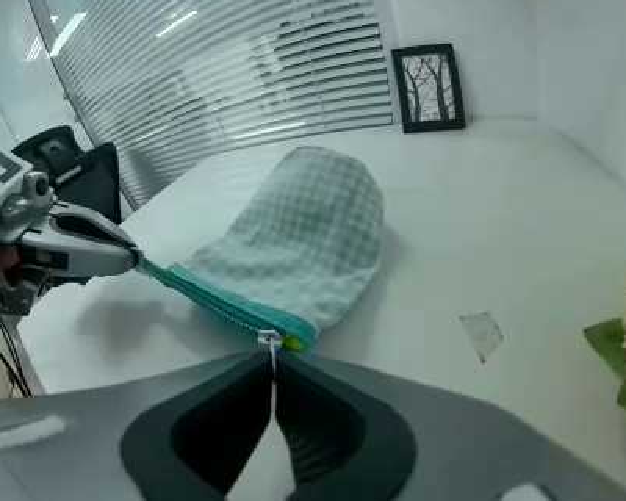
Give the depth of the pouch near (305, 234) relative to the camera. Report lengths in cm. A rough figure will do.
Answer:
19cm
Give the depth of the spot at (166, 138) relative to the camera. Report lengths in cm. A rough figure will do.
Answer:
62cm
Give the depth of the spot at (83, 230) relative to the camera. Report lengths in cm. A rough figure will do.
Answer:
17cm
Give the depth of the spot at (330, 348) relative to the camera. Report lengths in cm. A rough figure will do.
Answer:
15cm
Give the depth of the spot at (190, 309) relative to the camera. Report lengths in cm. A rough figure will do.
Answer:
19cm
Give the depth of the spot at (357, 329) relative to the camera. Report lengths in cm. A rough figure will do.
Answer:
15cm
